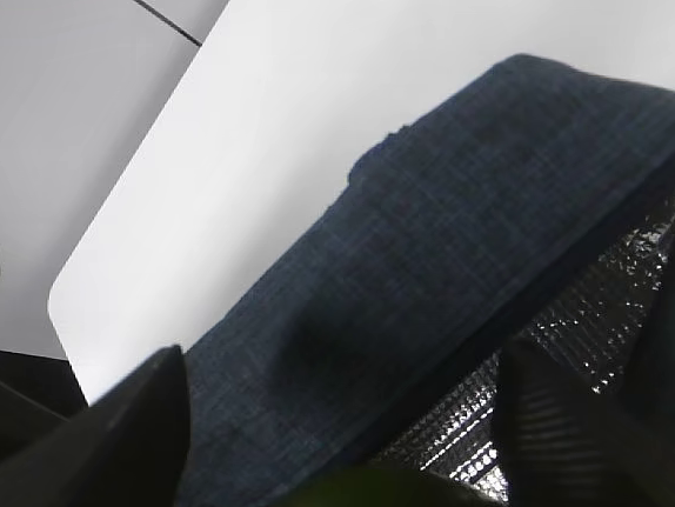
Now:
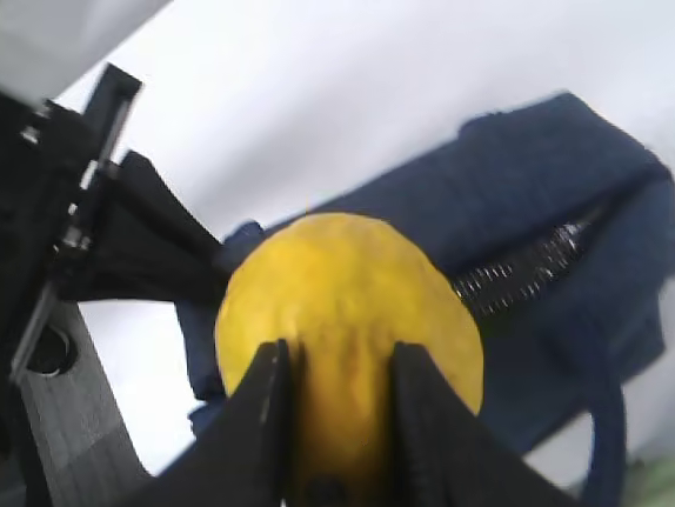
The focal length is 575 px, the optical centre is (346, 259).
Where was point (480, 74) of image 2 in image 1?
[482, 56]
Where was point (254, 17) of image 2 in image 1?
[234, 87]
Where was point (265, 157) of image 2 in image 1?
[271, 234]
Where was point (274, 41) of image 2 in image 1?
[257, 105]
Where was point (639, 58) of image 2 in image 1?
out of view
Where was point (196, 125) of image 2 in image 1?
[202, 221]
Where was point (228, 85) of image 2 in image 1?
[224, 167]
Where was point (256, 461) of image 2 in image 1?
on the gripper
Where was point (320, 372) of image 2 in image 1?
moved
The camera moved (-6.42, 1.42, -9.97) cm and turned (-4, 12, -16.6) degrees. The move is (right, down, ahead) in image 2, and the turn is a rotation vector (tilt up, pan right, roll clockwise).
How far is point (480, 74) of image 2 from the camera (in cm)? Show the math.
Same point in image 1: (482, 56)
Lens distortion: small
With the camera's turn undone = (482, 56) rotated by (4, -12, 16.6) degrees = (419, 49)
Shift in x = 419 − 480 = -61 px
Pixels from centre = 419 − 346 = 73 px
Depth = (focal length × move right − pixels from centre × move ahead) / shift = (575 × (-6.42) − 73 × (-9.97)) / (-61) = (-3691.5 − (-727.81)) / (-61) = -2963.69 / (-61) = 48.6 cm
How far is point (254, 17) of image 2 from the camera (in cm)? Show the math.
Same point in image 1: (234, 87)
Lens distortion: small
With the camera's turn undone = (234, 87) rotated by (4, -12, 16.6) degrees = (165, -14)
Shift in x = 165 − 254 = -89 px
Pixels from centre = 165 − 346 = -181 px
Depth = (focal length × move right − pixels from centre × move ahead) / shift = (575 × (-6.42) − (-181) × (-9.97)) / (-89) = (-3691.5 − 1804.57) / (-89) = -5496.07 / (-89) = 61.8 cm
